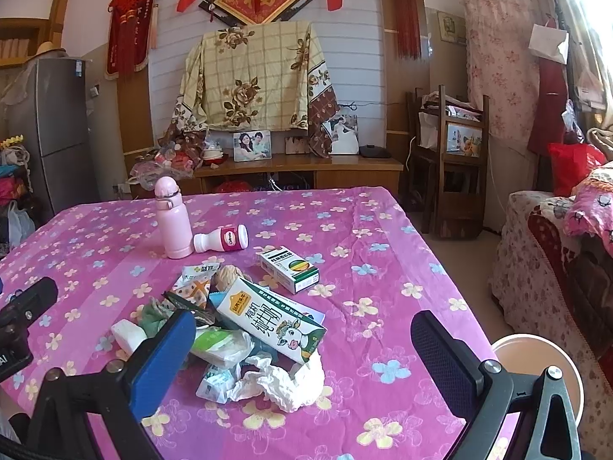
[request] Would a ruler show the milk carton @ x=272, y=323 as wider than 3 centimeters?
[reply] yes
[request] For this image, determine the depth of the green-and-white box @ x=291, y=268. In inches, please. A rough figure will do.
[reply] The camera is 16 inches from the green-and-white box @ x=291, y=268.
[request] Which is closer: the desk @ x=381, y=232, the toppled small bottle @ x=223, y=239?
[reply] It's the toppled small bottle.
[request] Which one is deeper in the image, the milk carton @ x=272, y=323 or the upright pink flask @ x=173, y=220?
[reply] It would be the upright pink flask.
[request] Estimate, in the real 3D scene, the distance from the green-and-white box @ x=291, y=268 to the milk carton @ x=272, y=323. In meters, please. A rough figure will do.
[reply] It comes to 0.15 meters.
